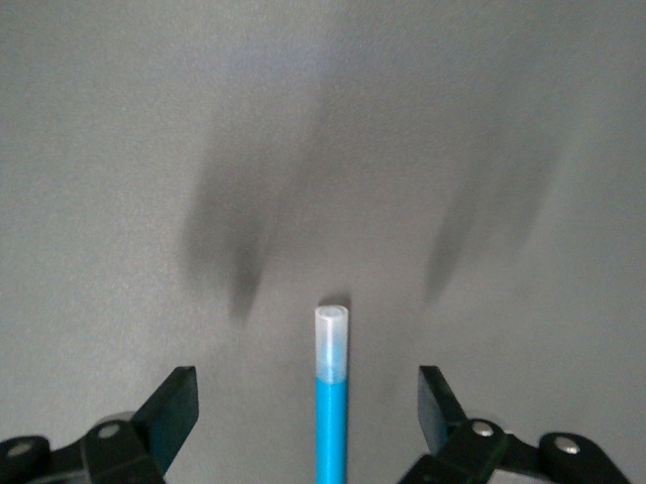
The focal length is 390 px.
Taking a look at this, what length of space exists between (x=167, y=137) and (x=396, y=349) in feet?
0.48

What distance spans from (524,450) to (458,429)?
1.7 cm

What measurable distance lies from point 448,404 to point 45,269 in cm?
17.1

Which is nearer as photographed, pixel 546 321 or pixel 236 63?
pixel 236 63

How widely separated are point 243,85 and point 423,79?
76 mm

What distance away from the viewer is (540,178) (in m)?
0.19

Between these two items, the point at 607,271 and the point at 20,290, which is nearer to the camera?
the point at 20,290

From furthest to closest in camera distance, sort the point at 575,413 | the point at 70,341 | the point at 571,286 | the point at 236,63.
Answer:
the point at 575,413 > the point at 571,286 > the point at 70,341 > the point at 236,63

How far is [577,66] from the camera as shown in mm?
174

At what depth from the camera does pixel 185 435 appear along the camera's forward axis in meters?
0.14

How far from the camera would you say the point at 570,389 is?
224 millimetres

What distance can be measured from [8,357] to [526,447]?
0.692 feet

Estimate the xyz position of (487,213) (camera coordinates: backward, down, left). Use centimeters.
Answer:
(-18.8, -1.5, -7.8)

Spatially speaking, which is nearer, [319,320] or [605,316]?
[319,320]

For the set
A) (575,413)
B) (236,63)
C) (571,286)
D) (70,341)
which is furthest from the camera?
(575,413)

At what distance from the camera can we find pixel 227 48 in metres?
0.15

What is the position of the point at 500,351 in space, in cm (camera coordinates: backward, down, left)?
(-21.0, 5.8, -9.4)

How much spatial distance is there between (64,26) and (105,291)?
4.21 inches

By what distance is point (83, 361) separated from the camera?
0.594ft

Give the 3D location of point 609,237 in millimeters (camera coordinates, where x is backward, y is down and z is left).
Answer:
(-200, -3, -147)

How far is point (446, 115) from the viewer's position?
0.566 ft

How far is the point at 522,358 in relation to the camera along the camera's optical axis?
213 millimetres

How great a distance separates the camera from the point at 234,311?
0.18 metres
